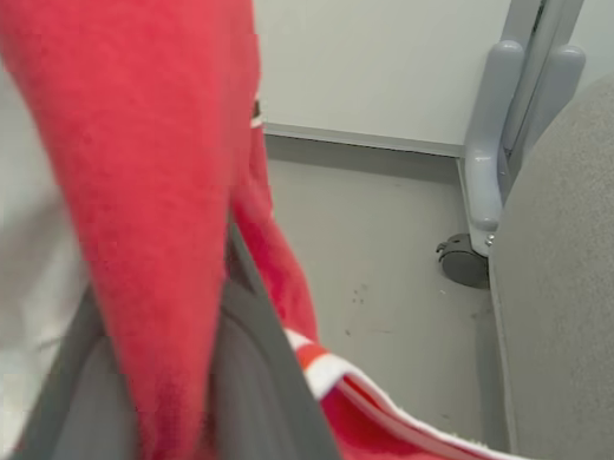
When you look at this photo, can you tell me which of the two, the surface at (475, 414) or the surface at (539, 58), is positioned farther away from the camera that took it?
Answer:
My answer is the surface at (539, 58).
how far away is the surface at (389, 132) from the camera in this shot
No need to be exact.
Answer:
Approximately 876 mm.
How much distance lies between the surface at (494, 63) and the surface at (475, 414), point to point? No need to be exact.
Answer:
Around 417 mm, point to point.
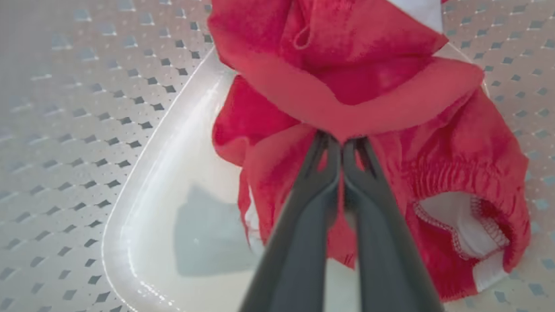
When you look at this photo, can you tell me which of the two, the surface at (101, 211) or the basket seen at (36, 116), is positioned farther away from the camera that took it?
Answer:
My answer is the surface at (101, 211).
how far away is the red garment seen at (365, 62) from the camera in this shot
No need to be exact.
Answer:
Approximately 133 mm.
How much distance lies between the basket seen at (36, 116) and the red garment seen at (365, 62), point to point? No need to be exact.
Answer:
Around 125 mm, point to point.
